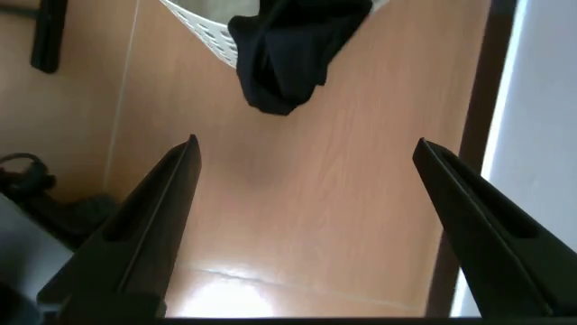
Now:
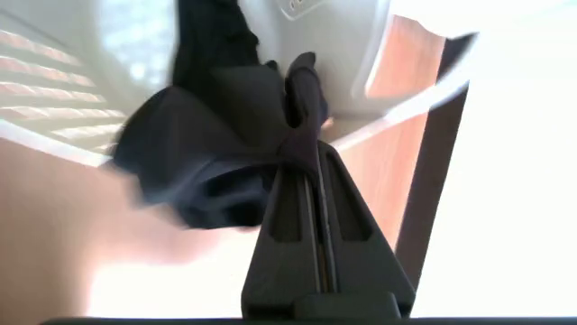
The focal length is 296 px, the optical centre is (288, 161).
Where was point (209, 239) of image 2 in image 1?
[286, 169]
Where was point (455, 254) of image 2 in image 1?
[514, 172]
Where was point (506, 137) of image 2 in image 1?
[555, 52]
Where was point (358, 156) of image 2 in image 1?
[413, 100]
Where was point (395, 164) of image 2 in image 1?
[451, 107]
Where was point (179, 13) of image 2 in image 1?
out of view
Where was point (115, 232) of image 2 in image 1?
[217, 160]
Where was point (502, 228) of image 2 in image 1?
[556, 132]
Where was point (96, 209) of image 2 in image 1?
[204, 142]
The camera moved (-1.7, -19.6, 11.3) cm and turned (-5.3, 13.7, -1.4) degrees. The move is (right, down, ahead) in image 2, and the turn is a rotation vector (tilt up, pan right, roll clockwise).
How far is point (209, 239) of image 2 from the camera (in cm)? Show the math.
Same point in image 1: (286, 169)
Lens distortion: small
With the camera's turn undone = (286, 169) rotated by (5.3, -13.7, 1.4) degrees = (214, 140)
Shift in y = 140 - 239 = -99 px
Pixels from centre = 140 - 161 = -21 px
Depth = (focal length * move down - pixels from centre * move ahead) / shift = (296 * (-19.6) - (-21) * 11.3) / (-99) = (-5801.6 - (-237.3)) / (-99) = -5564.3 / (-99) = 56.2 cm
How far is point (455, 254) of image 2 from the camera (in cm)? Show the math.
Same point in image 1: (514, 172)
Lens distortion: small
With the camera's turn undone = (514, 172) rotated by (5.3, -13.7, 1.4) degrees = (418, 149)
Shift in y = 149 - 254 = -105 px
Pixels from centre = 149 - 161 = -12 px
Depth = (focal length * move down - pixels from centre * move ahead) / shift = (296 * (-19.6) - (-12) * 11.3) / (-105) = (-5801.6 - (-135.6)) / (-105) = -5666 / (-105) = 54.0 cm
